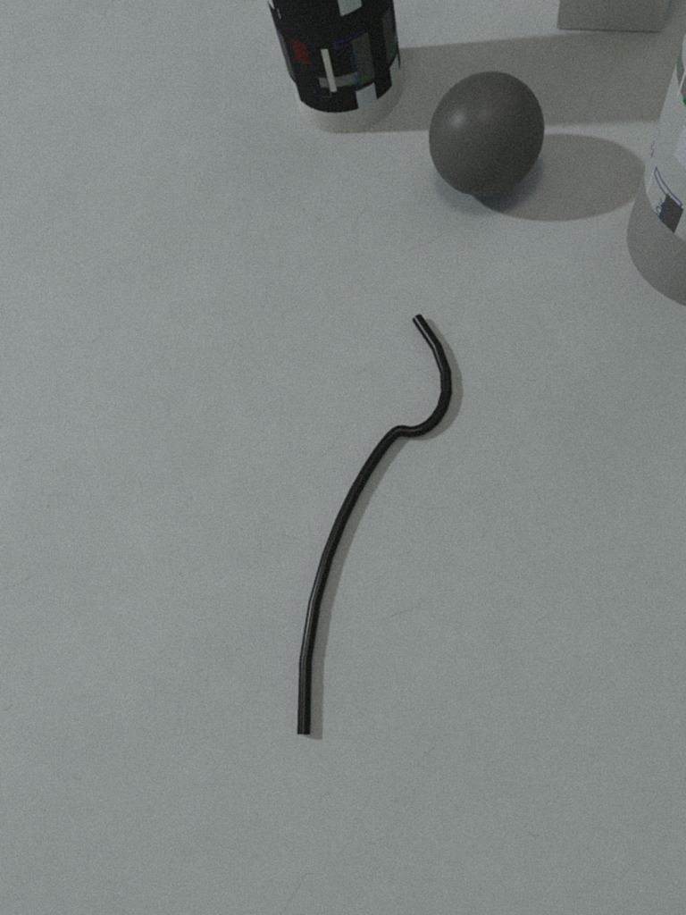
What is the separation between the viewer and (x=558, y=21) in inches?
15.60

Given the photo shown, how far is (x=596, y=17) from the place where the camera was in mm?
388

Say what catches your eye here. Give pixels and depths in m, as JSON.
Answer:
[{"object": "ball", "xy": [486, 133], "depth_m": 0.322}]

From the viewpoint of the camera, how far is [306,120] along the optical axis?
409 millimetres

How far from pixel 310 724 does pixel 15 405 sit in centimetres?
23.3

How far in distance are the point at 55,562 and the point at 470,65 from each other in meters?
0.358

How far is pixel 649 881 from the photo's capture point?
0.824 ft

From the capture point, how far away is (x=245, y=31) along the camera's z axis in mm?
448

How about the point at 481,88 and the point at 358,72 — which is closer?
the point at 481,88

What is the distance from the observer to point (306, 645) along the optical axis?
0.297 m

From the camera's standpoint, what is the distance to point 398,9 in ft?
1.411

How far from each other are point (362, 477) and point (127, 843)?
0.600ft

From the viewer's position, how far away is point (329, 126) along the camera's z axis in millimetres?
400

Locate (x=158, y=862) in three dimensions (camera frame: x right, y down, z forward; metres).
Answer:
(-0.075, 0.165, 0.283)

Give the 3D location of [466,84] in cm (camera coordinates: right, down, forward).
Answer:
(5.8, -17.6, 32.7)

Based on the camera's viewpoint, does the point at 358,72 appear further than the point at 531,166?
Yes

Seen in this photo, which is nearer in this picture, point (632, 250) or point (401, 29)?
point (632, 250)

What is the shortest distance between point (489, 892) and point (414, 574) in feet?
0.402
